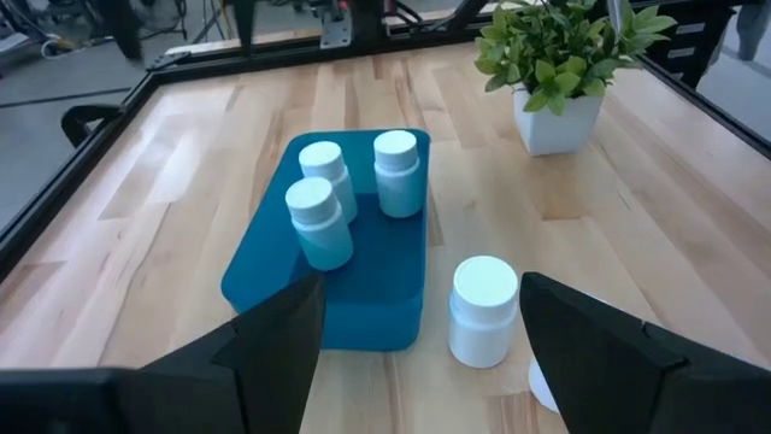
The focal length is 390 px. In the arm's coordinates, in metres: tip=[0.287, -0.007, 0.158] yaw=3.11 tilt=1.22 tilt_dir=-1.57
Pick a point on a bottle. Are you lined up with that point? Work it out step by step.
Bottle: pixel (315, 206)
Where the gripper would land if lowered vertically: below the image
Gap right in the image ≈ -0.072 m
Gap up in the image ≈ 0.152 m
Image right, in the arm's axes = (cos(yaw), sin(yaw)) = (cos(3.11), sin(3.11)) = (-1.000, 0.032)
Image up, in the arm's axes = (-sin(yaw), cos(yaw)) = (-0.032, -1.000)
Move = gap right × image right + gap up × image up = -0.072 × (-1.000, 0.032) + 0.152 × (-0.032, -1.000) = (0.067, -0.154) m
New position = tip + move = (0.287, -0.007) + (0.067, -0.154) = (0.354, -0.161) m
Distance to move = √(0.067² + (-0.154)²) = 0.168 m
Lined up (within 0.02 m)? 0.168 ≥ 0.02, so no
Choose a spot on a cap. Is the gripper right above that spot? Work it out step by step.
Cap: pixel (394, 142)
Where the gripper would land if lowered vertically: below the image
Gap right in the image ≈ -0.013 m
Gap up in the image ≈ 0.223 m
Image right, in the arm's axes = (cos(yaw), sin(yaw)) = (cos(3.11), sin(3.11)) = (-1.000, 0.032)
Image up, in the arm's axes = (-sin(yaw), cos(yaw)) = (-0.032, -1.000)
Move = gap right × image right + gap up × image up = -0.013 × (-1.000, 0.032) + 0.223 × (-0.032, -1.000) = (0.006, -0.223) m
New position = tip + move = (0.287, -0.007) + (0.006, -0.223) = (0.293, -0.230) m
Distance to move = √(0.006² + (-0.223)²) = 0.223 m
Lined up (within 0.02 m)? 0.223 ≥ 0.02, so no
